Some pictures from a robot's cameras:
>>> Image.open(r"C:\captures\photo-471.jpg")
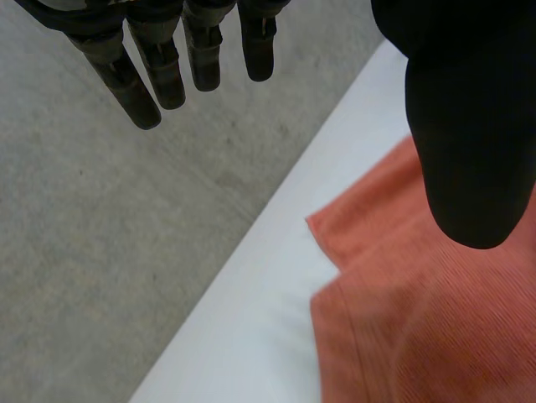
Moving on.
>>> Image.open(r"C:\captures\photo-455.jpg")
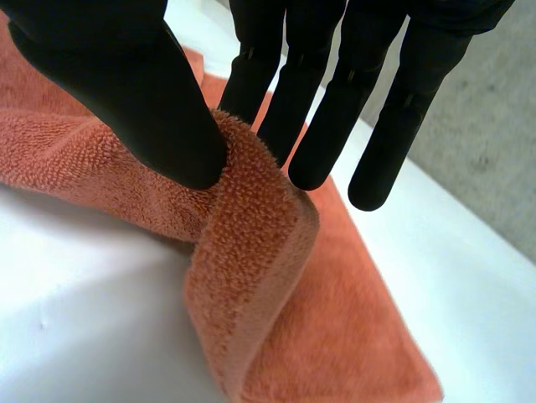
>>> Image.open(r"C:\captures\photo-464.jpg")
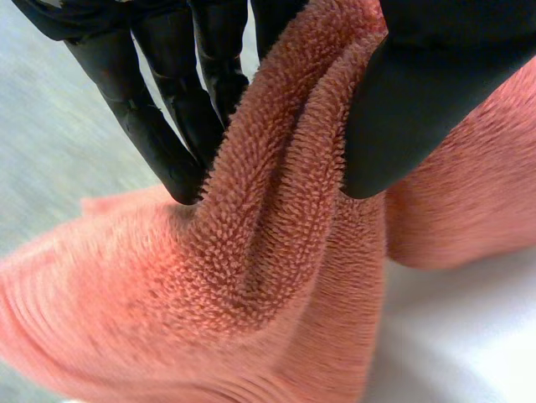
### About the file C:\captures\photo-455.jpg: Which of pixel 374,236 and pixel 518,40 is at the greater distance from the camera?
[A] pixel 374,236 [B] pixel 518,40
[B]

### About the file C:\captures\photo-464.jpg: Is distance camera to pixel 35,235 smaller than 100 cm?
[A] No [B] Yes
[B]

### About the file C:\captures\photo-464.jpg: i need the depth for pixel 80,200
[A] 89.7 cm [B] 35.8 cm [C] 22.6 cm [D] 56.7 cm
[D]

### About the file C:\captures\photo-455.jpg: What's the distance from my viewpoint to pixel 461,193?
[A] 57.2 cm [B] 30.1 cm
[A]

